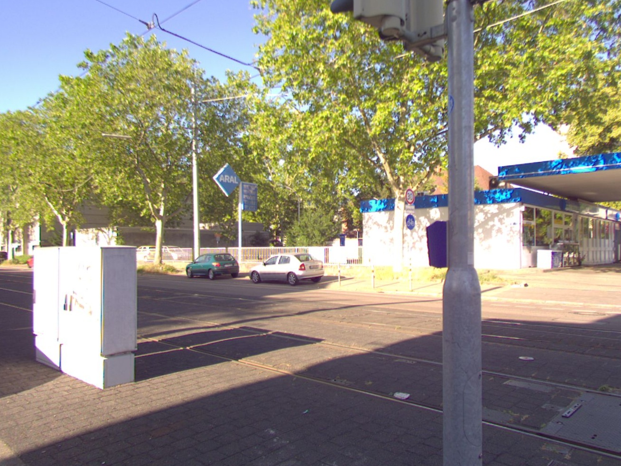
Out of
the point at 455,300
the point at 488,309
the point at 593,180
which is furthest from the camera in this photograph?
the point at 593,180

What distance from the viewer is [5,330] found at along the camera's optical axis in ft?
28.0

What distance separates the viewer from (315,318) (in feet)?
30.7

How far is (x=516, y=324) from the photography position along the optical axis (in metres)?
8.24

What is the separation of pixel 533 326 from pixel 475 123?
23.8 feet

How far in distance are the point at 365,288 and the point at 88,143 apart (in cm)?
1924

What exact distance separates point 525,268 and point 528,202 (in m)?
3.14

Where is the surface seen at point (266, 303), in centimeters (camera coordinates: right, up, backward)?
(-110, -175, -1203)

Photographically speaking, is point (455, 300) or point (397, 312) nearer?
point (397, 312)

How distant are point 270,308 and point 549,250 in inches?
683

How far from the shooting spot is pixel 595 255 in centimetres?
3240

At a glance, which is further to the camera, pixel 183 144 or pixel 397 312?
pixel 183 144

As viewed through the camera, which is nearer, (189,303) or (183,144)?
(189,303)

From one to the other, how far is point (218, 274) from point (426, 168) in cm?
1256

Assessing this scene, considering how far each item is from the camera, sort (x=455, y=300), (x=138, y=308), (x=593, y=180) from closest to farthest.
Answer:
(x=138, y=308)
(x=455, y=300)
(x=593, y=180)

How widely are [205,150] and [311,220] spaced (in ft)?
41.2

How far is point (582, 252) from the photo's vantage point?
30.3 m

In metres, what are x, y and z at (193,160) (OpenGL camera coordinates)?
(-8.85, 5.38, -36.73)

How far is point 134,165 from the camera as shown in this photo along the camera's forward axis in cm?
3599

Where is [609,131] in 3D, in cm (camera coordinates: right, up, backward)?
(3233, 1066, -4963)

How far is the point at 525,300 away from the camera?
14.2m

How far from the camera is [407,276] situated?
2075 centimetres

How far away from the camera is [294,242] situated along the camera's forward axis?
37.1 meters
